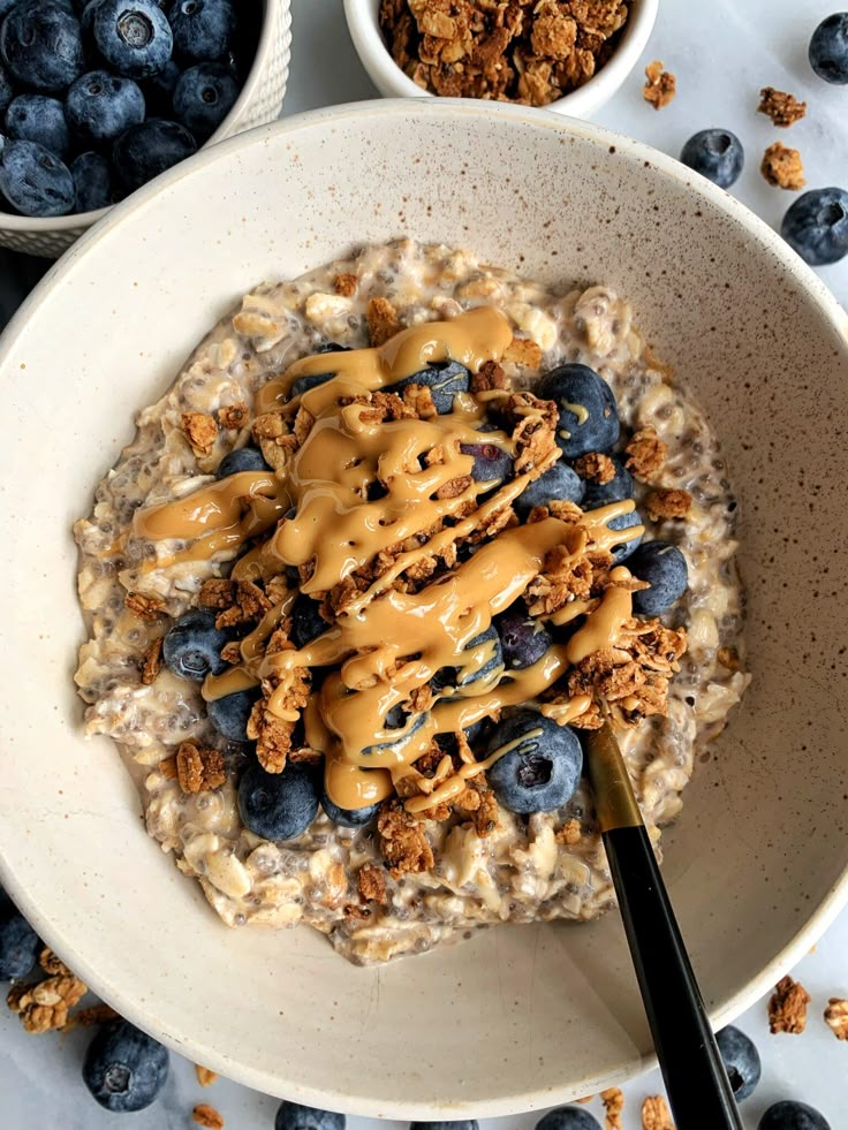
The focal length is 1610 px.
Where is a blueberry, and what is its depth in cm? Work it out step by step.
Pixel: (535, 763)
Edges: (528, 710), (540, 811)
Apparent size = √((540 - 528)² + (811 - 710)²) = 102 px
Physical size ≈ 1.7 cm
Distance from the camera = focal length · physical size / apparent size = 1610 · 1.7 / 102 = 26.8 cm
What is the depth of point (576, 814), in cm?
27.5
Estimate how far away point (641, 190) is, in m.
0.279
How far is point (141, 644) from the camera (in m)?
0.281
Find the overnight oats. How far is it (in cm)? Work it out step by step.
Pixel: (410, 598)
Edges: (272, 920), (543, 287)
Apparent size = √((543 - 272)² + (920 - 287)²) = 689 px
Physical size ≈ 11.6 cm
Distance from the camera = focal length · physical size / apparent size = 1610 · 11.6 / 689 = 27.1 cm
